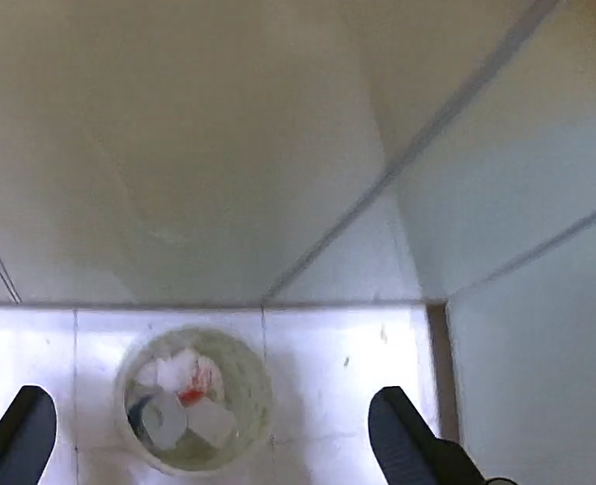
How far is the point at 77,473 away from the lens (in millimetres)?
526

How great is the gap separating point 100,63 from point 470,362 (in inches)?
28.19

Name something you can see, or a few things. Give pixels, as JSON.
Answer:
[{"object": "round pale waste bin", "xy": [195, 399]}]

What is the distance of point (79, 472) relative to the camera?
1.730 ft

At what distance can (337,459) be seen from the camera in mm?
666

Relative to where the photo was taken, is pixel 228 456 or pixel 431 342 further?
pixel 431 342

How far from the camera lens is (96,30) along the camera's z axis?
0.554 ft

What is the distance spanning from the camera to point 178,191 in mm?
298

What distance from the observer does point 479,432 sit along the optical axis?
27.06 inches

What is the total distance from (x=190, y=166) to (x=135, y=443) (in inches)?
17.09

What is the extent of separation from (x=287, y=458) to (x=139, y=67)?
592 millimetres

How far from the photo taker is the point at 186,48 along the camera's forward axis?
190 millimetres

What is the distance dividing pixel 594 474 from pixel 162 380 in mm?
567

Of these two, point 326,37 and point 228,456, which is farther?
point 228,456

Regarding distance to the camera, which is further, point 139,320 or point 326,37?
point 139,320

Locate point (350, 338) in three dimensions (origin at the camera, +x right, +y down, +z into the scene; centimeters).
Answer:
(8.6, 15.1, 75.1)

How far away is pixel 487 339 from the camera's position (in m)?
0.702

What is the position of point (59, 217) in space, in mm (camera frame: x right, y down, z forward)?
(-162, -19, 300)
